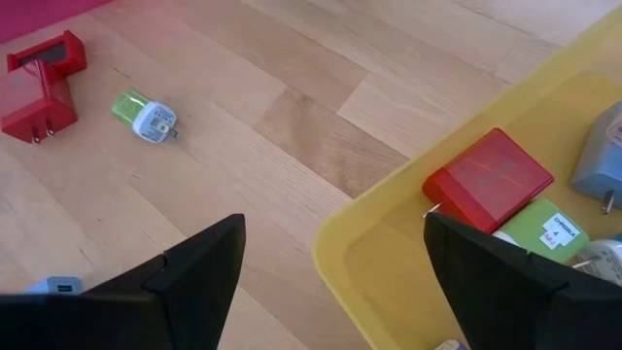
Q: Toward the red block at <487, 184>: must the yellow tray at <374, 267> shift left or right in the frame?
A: Right.
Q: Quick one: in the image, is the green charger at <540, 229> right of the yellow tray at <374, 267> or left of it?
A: Right.
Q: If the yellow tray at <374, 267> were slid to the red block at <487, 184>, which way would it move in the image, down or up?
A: Up.
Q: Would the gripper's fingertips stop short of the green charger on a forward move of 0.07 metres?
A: Nope.
